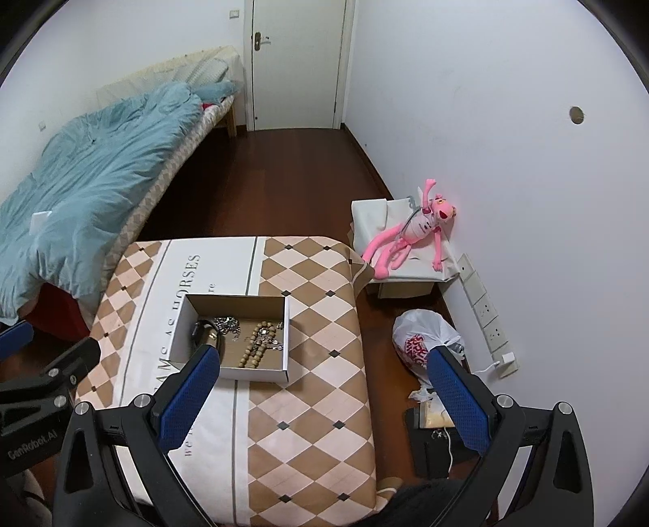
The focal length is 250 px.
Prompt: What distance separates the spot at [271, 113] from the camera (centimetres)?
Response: 201 centimetres.

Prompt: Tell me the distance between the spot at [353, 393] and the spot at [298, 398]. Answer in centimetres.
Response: 9 centimetres.

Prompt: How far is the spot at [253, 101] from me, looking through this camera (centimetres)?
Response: 186 centimetres.

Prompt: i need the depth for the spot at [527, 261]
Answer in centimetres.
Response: 50 centimetres.

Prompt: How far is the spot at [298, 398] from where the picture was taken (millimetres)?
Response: 353 millimetres.

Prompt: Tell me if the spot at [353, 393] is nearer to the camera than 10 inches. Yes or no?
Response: No.

